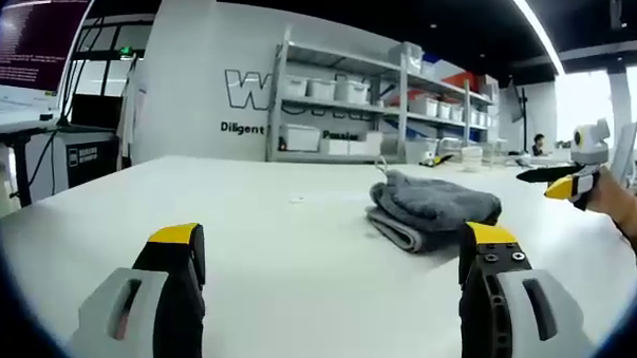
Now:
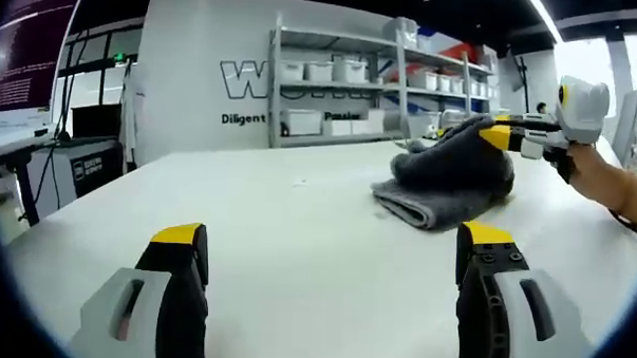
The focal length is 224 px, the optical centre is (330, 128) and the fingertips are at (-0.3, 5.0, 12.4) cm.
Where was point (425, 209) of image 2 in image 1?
[413, 233]
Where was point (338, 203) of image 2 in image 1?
[332, 220]
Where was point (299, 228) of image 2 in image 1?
[293, 241]
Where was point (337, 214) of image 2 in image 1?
[330, 231]
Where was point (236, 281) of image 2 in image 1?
[230, 287]
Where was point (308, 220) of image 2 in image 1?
[303, 233]
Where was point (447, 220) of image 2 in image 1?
[433, 245]
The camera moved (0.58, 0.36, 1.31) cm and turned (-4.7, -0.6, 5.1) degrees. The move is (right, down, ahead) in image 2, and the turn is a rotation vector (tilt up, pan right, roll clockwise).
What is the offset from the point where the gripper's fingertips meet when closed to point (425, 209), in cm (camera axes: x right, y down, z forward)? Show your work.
Same point in image 1: (413, 233)
Lens distortion: too large to triangulate
Depth: about 23.4 cm
Right of the camera: about 11.1 cm
Down from the camera: about 9.5 cm
From the fingertips = (right, down, depth) - fingertips = (11.1, 9.5, 23.4) - (-0.3, 5.0, 12.4) = (11.4, 4.5, 11.0) cm
Between the fingers? no
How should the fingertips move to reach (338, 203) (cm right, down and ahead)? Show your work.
Same point in image 1: (332, 220)
Lens distortion: small
Without the rotation = (332, 220) rotated by (4.7, 0.6, -5.1) degrees = (341, 199)
Parallax in y = 199 - 203 = -4 px, too small to triangulate
Depth: about 33.9 cm
Right of the camera: about 1.3 cm
Down from the camera: about 11.8 cm
From the fingertips = (right, down, depth) - fingertips = (1.3, 11.8, 33.9) - (-0.3, 5.0, 12.4) = (1.6, 6.8, 21.5) cm
Between the fingers? no
